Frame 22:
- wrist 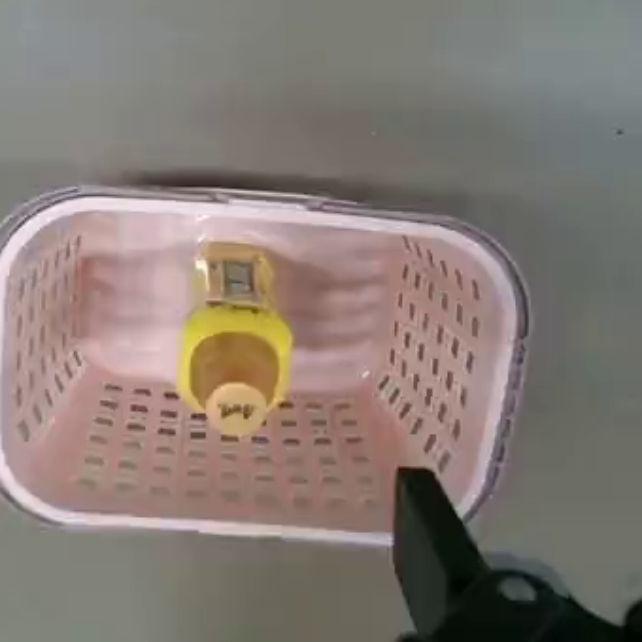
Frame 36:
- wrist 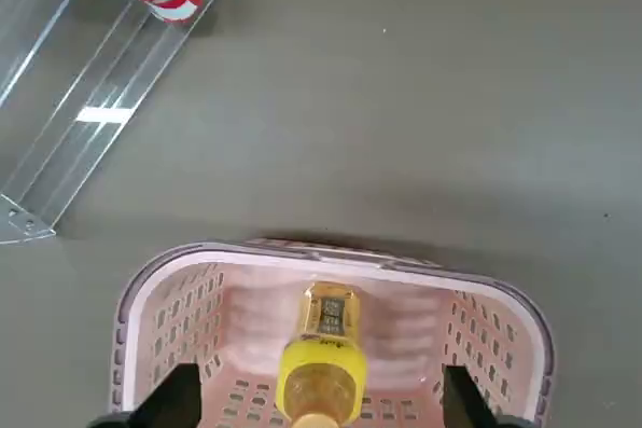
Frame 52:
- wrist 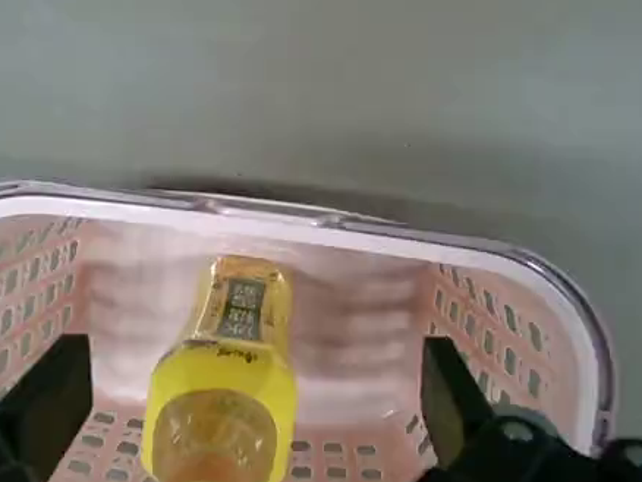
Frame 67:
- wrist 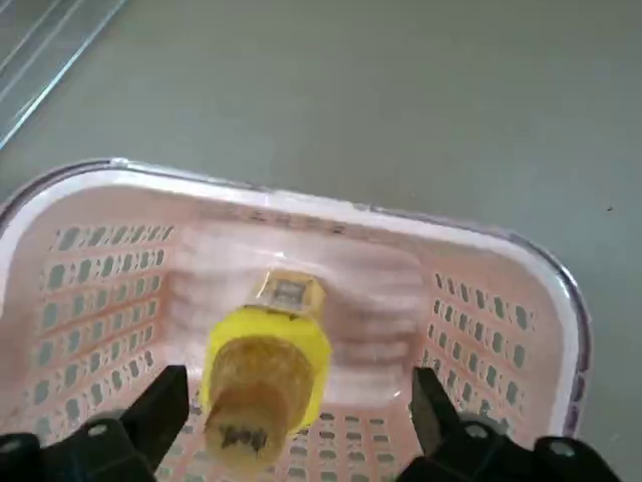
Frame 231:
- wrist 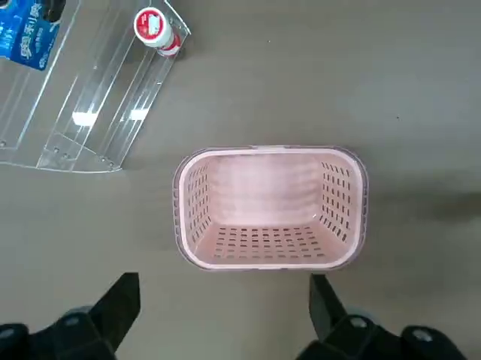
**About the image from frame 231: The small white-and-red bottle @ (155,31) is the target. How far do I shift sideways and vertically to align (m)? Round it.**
left by 0.13m, up by 0.25m

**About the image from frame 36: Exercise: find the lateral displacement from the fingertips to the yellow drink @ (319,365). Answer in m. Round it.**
left by 0.01m

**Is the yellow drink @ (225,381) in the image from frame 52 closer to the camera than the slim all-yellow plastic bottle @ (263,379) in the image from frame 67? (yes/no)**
no

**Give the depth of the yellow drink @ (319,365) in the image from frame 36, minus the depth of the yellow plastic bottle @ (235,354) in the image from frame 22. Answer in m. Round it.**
-0.10m

